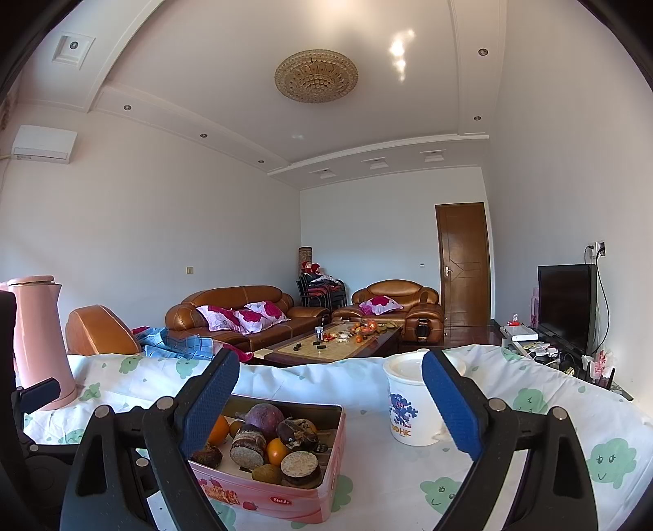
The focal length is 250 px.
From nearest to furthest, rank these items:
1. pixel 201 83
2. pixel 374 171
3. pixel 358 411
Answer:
1. pixel 358 411
2. pixel 201 83
3. pixel 374 171

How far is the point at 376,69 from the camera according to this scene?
1.715 m

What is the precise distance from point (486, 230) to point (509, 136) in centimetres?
198.2

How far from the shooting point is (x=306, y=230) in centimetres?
492.3

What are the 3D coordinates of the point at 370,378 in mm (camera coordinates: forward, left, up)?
(355, -62, -146)

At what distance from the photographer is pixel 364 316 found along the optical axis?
3.350 metres

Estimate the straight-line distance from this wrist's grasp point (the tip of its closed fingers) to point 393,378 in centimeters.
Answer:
15.1

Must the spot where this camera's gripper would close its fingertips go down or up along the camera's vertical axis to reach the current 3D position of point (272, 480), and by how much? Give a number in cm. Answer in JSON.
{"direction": "down", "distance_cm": 15.4}

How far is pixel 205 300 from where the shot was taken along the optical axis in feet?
8.625

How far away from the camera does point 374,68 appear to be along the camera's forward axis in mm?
1702

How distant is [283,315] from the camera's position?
128.18 inches

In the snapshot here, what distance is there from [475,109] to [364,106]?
136.7 centimetres

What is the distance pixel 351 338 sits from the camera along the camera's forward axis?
6.604 feet

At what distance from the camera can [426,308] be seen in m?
3.240

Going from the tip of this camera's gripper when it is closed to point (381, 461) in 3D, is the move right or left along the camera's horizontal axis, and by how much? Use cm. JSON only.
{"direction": "right", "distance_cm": 5.6}

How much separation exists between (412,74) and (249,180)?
289.4 cm

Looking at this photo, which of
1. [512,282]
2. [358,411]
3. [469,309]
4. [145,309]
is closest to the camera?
[358,411]

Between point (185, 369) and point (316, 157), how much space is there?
399.7cm

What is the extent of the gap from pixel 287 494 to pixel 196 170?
11.576 feet

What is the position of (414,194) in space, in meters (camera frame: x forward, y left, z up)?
(4.096, -1.505, 1.541)

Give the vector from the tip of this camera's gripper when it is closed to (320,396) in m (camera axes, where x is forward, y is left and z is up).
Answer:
(0.205, 0.013, -0.129)

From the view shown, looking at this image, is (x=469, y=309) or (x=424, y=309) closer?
(x=424, y=309)

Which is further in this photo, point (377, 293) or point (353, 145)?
point (377, 293)

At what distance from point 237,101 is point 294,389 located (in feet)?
9.480

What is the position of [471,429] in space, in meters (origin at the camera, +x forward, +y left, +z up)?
(0.064, -0.048, -0.050)

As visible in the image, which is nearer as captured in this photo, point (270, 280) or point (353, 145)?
point (353, 145)

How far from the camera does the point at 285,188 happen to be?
14.931 ft
